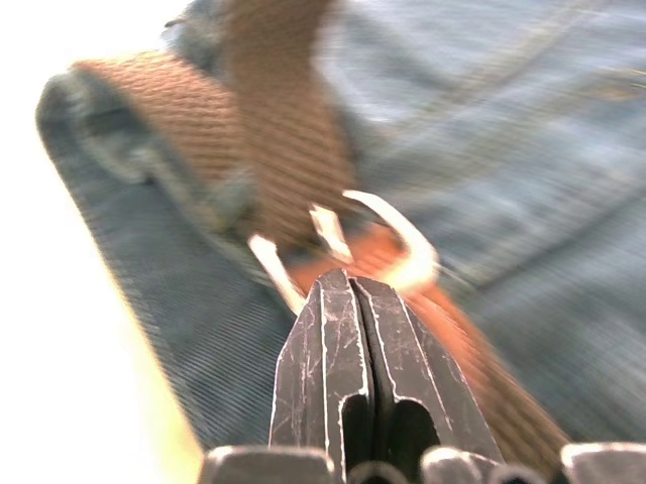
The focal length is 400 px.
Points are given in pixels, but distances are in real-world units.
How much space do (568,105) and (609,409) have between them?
4.31 inches

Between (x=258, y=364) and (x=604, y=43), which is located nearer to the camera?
(x=258, y=364)

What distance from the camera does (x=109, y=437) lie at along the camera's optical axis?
0.342 feet

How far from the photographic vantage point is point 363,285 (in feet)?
0.285

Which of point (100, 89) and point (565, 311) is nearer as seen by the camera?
point (565, 311)

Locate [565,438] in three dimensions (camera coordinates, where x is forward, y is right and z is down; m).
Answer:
(0.093, 0.057, 0.047)

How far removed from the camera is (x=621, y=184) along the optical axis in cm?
12.7

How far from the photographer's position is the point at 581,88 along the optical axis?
0.154 m

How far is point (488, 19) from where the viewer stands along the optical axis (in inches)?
7.34

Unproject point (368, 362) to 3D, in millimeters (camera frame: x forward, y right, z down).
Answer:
(64, 7, 20)

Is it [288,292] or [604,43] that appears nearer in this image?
[288,292]

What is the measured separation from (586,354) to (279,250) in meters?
0.088

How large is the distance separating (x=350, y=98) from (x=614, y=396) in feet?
0.422

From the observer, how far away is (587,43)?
0.563ft

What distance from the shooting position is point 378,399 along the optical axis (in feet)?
0.202

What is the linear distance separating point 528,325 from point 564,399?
20 millimetres

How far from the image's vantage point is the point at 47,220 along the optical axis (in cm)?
14.1

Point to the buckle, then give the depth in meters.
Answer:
[348, 233], 0.122 meters
